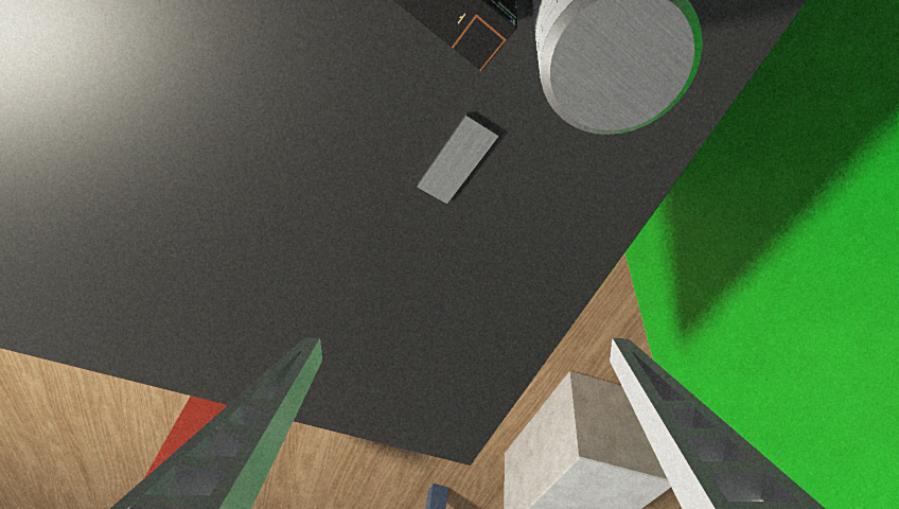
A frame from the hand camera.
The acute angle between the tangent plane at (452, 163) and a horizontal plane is 0 deg.
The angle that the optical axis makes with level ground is 50 deg.
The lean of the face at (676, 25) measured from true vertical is 90 deg.
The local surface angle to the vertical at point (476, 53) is 90 deg.
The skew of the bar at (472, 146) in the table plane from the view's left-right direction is 58 deg.
